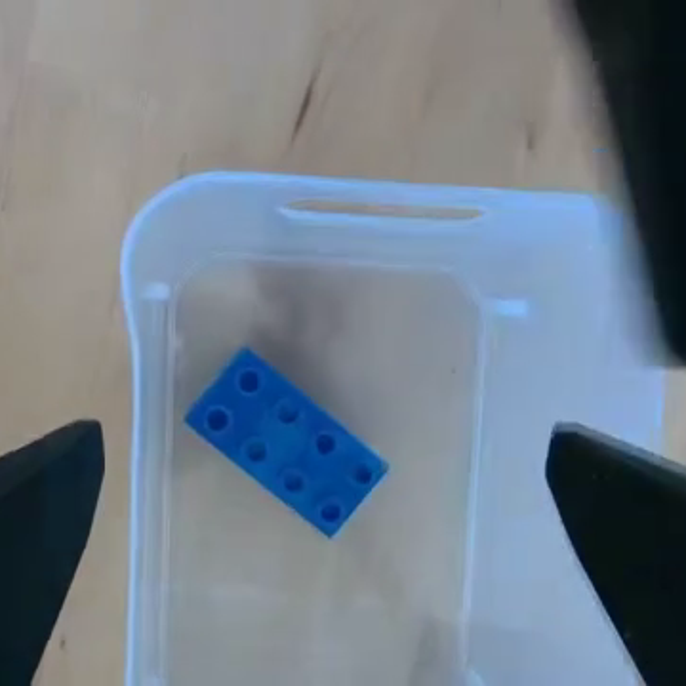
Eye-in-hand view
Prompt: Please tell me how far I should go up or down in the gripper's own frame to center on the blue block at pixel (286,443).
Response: Down 4.1 centimetres.

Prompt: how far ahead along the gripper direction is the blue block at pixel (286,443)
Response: Around 8.0 centimetres.

